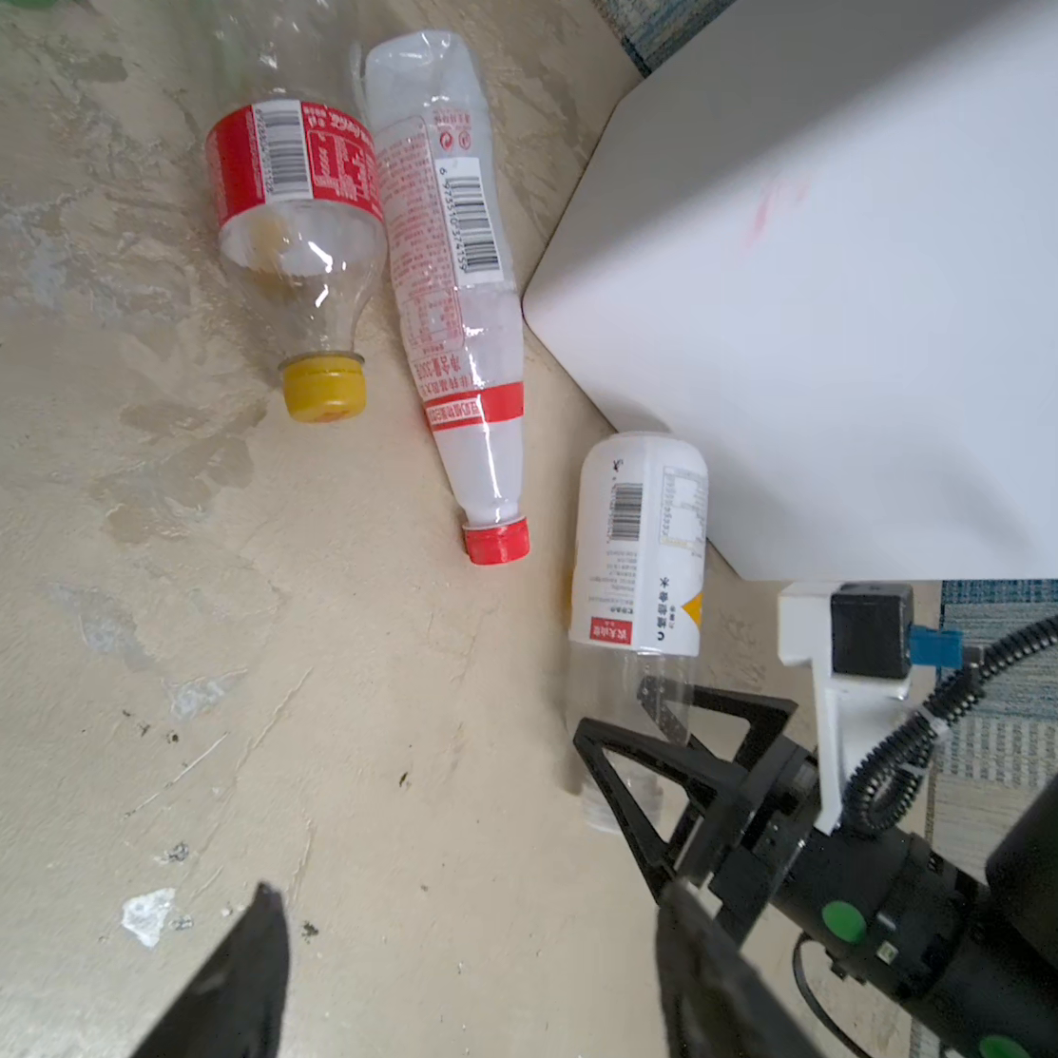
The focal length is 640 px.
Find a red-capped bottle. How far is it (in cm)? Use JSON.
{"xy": [455, 295], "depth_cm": 26.2}
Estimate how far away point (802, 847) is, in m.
0.253
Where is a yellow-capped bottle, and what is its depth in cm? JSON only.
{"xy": [300, 216], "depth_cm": 21.4}
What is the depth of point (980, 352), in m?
0.247
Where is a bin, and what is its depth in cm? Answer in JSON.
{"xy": [979, 295], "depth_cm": 23.0}
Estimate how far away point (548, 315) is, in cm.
33.5
